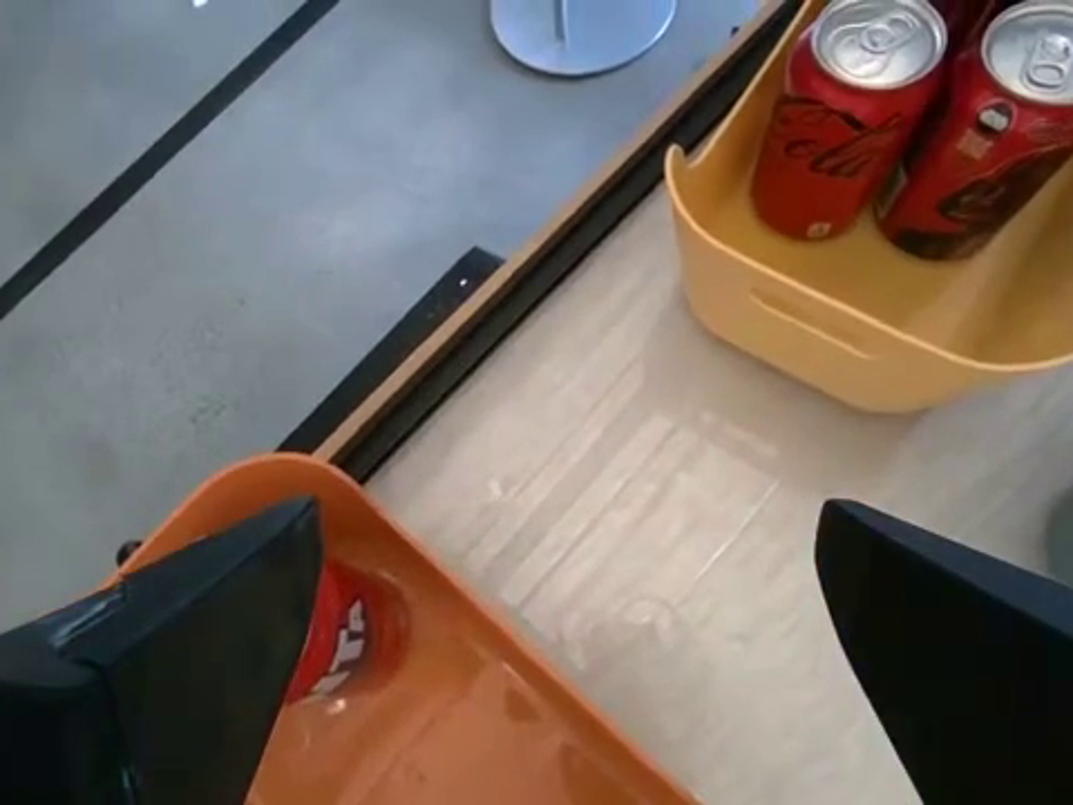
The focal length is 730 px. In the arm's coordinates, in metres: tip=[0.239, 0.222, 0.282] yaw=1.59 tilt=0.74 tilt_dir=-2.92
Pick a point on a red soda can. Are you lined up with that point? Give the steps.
Red soda can: pixel (1036, 81)
Where the gripper would land if it went straight down: (605, 645)
Error right in the picture ≈ 0.192 m
Error up in the picture ≈ 0.209 m
Picture right, in the arm's axes = (cos(yaw), sin(yaw)) = (cos(1.59), sin(1.59)) = (-0.019, 1.000)
Picture up, in the arm's axes = (-sin(yaw), cos(yaw)) = (-1.000, -0.019)
Move = error right × picture right + error up × picture up = 0.192 × (-0.019, 1.000) + 0.209 × (-1.000, -0.019) = (-0.213, 0.188) m
New position = tip + move = (0.239, 0.222) + (-0.213, 0.188) = (0.026, 0.410) m
Distance to move = √((-0.213)² + 0.188²) = 0.284 m
Lined up (within 0.02 m)? 0.284 ≥ 0.02, so no
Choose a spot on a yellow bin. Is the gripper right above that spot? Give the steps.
Yellow bin: pixel (1024, 302)
Where the gripper would land if it went straight down: (605, 645)
Error right in the picture ≈ 0.215 m
Error up in the picture ≈ 0.155 m
Picture right, in the arm's axes = (cos(yaw), sin(yaw)) = (cos(1.59), sin(1.59)) = (-0.019, 1.000)
Picture up, in the arm's axes = (-sin(yaw), cos(yaw)) = (-1.000, -0.019)
Move = error right × picture right + error up × picture up = 0.215 × (-0.019, 1.000) + 0.155 × (-1.000, -0.019) = (-0.159, 0.212) m
New position = tip + move = (0.239, 0.222) + (-0.159, 0.212) = (0.080, 0.434) m
Distance to move = √((-0.159)² + 0.212²) = 0.265 m
Lined up (within 0.02 m)? 0.265 ≥ 0.02, so no
